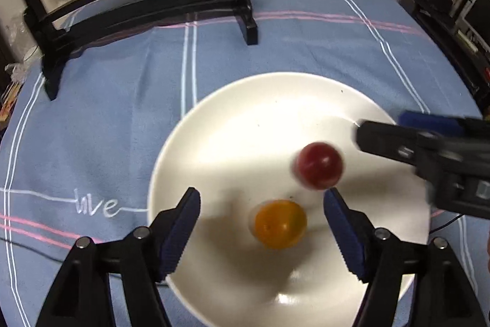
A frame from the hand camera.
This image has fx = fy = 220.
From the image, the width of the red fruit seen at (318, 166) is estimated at 41 millimetres.
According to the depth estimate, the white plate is 141 millimetres from the camera.
